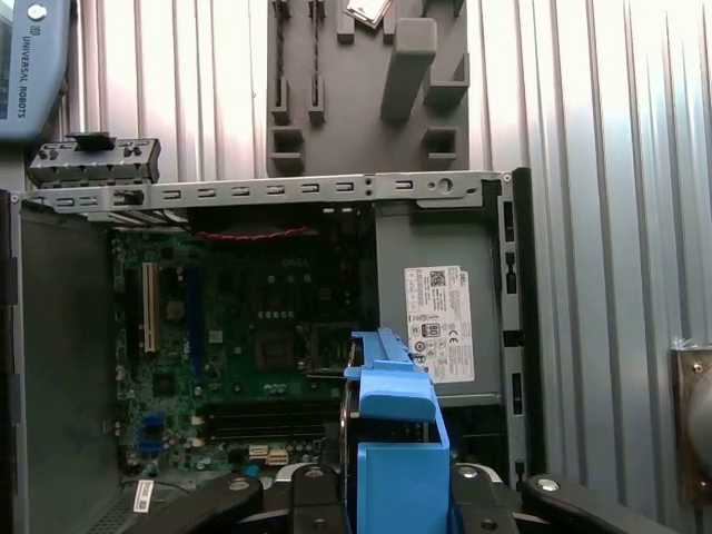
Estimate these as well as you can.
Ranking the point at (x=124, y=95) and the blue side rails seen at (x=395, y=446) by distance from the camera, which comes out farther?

The point at (x=124, y=95).

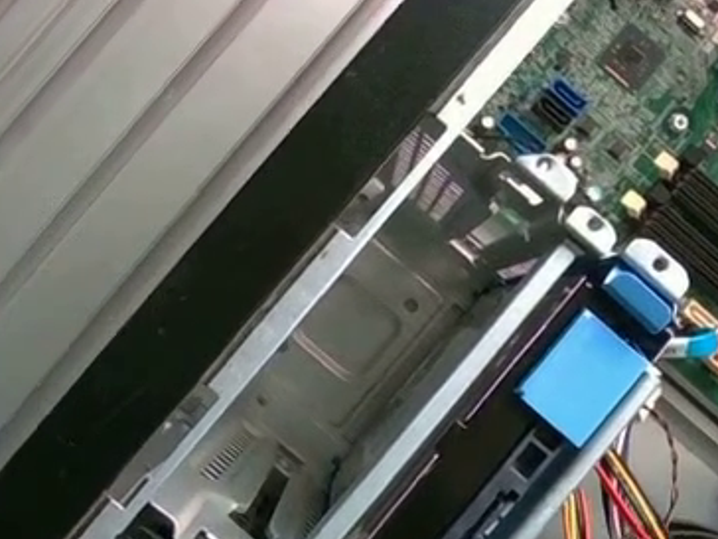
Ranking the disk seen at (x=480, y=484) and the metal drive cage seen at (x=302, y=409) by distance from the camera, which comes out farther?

The metal drive cage.

